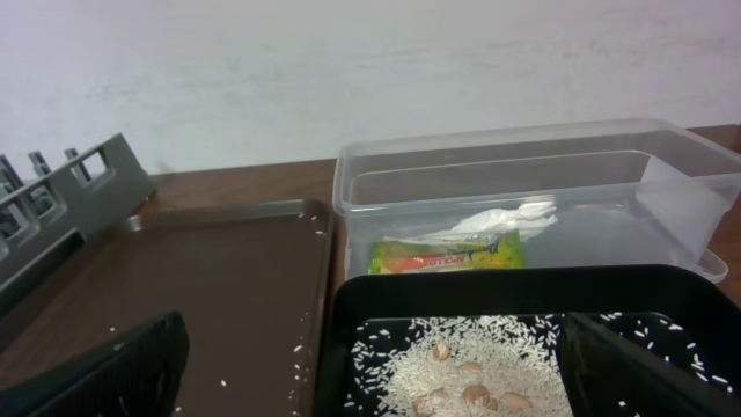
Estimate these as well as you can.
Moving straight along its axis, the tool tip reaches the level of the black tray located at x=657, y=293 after 15.7 cm.
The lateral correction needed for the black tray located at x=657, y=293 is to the right.
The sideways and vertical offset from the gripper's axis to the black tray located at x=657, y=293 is 21.7 cm right and 10.4 cm down.
